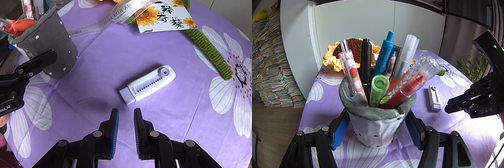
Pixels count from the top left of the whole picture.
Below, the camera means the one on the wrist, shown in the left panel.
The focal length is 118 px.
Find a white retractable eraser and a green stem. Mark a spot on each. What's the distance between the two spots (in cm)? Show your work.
White retractable eraser: at (147, 85), depth ≈ 14.6 cm
Green stem: at (210, 52), depth ≈ 16.3 cm
Difference in the image plane ≈ 13.2 cm
Depth difference = 16.3 − 14.6 = 1.7 cm
Straight-line distance = √(difference in the image plane² + depth difference²) = √(13.2² + 1.7²) = 13.3 cm
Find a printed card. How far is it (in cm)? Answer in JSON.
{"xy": [166, 17], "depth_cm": 17.9}
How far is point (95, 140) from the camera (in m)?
0.067
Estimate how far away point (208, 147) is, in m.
0.121
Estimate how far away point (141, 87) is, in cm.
14.5
